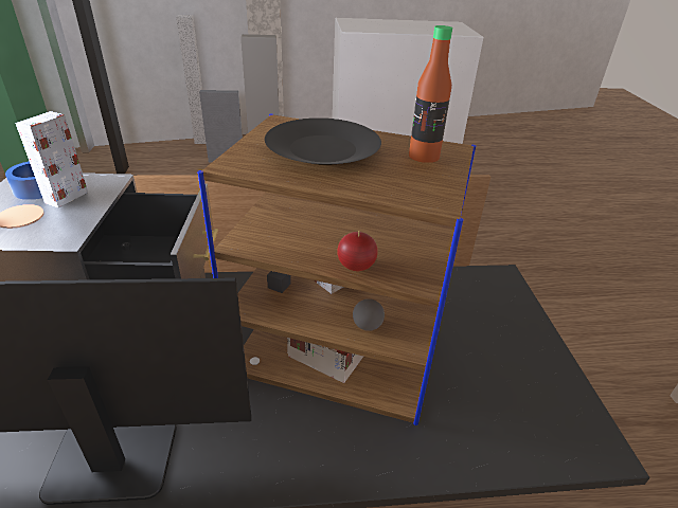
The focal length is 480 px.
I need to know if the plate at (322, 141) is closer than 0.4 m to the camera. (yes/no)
no
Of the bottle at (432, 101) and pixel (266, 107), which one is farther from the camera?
pixel (266, 107)
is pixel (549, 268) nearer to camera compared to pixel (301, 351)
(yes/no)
no
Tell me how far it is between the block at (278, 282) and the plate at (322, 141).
about 0.334 m
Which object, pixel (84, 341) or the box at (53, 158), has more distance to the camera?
the box at (53, 158)
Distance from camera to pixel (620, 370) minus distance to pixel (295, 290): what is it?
about 1.008 m
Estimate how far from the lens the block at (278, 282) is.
about 1.094 m
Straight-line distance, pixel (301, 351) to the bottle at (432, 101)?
about 0.635 m
